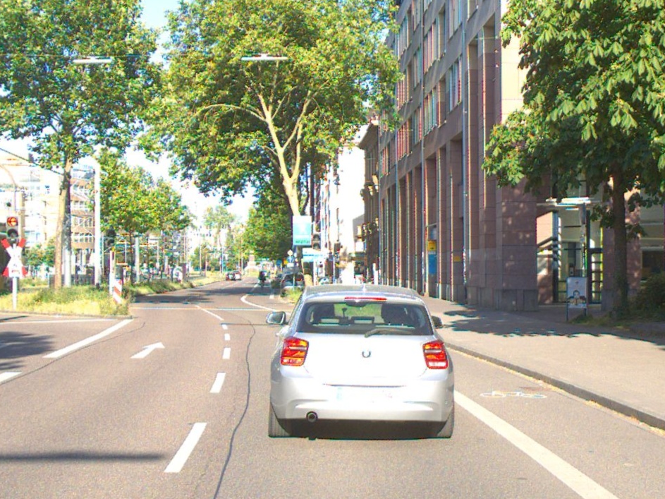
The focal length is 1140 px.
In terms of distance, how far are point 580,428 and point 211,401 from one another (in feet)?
15.1

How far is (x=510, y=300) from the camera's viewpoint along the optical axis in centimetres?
4069

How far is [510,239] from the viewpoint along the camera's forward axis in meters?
40.7

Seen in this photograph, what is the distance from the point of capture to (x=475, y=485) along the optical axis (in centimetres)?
849

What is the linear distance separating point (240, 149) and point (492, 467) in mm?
66159

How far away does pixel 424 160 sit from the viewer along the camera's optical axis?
209 feet

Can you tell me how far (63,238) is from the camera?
147ft

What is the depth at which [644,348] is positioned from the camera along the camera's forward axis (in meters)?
20.6

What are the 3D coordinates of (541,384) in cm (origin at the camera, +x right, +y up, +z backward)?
(305, -188, -1646)

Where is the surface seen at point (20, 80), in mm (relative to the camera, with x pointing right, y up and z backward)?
(-11488, 5946, -42803)

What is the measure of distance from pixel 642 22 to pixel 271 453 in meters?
11.7

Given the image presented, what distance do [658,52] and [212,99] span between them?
49062 mm

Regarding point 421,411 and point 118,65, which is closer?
point 421,411

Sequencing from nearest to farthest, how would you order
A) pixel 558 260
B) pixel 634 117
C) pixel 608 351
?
1. pixel 634 117
2. pixel 608 351
3. pixel 558 260

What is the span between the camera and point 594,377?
16.2 metres

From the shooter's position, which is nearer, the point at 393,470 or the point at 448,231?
the point at 393,470

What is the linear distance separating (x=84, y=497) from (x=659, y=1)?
43.1 feet

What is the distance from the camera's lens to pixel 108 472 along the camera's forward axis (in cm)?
888

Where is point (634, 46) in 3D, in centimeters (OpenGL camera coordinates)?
(506, 324, -1890)

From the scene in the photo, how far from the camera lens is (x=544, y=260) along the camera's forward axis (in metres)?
48.0

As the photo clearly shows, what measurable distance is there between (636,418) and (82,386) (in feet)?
24.5

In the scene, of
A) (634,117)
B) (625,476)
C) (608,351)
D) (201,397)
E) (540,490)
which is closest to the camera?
(540,490)

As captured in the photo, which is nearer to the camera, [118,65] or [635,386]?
[635,386]
